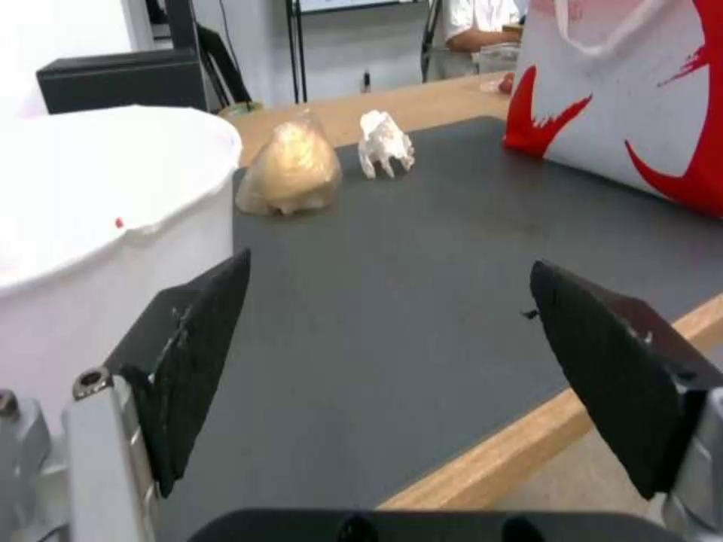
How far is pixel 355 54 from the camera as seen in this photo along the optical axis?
308.8 centimetres

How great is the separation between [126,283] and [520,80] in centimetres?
45.4

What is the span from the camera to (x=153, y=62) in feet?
1.673

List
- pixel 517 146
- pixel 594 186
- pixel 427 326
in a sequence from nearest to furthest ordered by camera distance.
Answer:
pixel 427 326, pixel 594 186, pixel 517 146

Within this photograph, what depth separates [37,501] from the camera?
7.1 cm

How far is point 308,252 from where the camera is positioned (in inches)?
12.45

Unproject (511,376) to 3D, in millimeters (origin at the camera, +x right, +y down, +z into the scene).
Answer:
(88, 46, 213)

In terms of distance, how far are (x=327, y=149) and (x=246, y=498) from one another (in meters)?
0.268

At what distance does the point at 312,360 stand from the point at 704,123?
1.148ft

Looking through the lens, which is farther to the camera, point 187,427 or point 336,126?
point 336,126

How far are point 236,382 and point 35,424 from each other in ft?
0.482

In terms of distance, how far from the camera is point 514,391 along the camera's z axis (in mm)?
206

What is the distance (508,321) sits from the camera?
24.7cm

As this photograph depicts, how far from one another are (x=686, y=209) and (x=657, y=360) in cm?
36.3

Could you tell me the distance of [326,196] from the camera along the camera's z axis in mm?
369

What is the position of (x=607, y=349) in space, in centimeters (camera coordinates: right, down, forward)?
(6.1, 1.4, 9.0)

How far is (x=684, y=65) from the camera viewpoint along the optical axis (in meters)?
0.293

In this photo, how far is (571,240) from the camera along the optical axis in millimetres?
312

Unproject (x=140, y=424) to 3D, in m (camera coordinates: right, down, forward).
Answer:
(-0.046, 0.024, 0.075)

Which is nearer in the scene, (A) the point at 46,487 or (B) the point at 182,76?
(A) the point at 46,487

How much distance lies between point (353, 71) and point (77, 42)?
2792 mm

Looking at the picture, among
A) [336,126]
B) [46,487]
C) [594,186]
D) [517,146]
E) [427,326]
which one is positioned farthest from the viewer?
[336,126]

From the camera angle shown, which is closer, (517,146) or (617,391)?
(617,391)
